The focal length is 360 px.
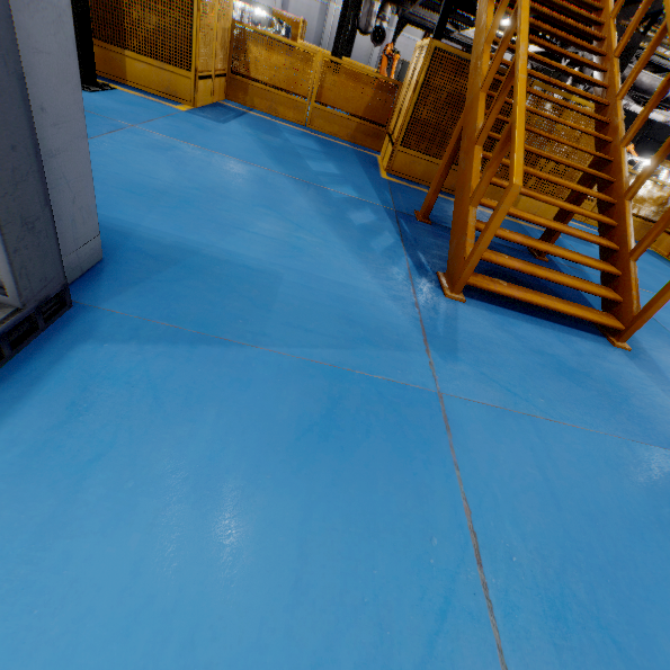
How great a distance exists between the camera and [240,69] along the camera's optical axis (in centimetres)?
851

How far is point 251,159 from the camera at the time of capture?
5670 mm

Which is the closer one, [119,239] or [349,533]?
[349,533]

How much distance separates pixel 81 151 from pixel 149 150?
2.95m

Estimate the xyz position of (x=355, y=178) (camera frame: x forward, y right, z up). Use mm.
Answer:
(6588, 369, 2821)

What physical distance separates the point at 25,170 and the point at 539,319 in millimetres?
4491

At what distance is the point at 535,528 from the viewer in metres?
1.92

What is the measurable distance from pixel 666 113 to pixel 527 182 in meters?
13.0

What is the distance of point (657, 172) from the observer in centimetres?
1976

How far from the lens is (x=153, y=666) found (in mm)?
1128

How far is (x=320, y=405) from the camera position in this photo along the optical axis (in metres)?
2.17

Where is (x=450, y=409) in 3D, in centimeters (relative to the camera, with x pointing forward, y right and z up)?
(248, 81, -52)

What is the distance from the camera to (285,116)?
9.01 meters

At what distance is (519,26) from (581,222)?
25.5ft

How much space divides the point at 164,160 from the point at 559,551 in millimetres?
5408

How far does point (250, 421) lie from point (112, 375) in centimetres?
77

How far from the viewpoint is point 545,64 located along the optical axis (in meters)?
5.44

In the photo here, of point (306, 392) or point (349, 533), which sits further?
point (306, 392)

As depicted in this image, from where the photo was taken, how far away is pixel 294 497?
66.4 inches

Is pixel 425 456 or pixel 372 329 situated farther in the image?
pixel 372 329

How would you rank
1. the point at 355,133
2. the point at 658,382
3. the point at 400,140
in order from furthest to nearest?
the point at 355,133, the point at 400,140, the point at 658,382

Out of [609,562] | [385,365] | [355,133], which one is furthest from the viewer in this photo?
[355,133]

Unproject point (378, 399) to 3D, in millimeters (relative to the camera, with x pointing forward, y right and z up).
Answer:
(2355, 289, -424)
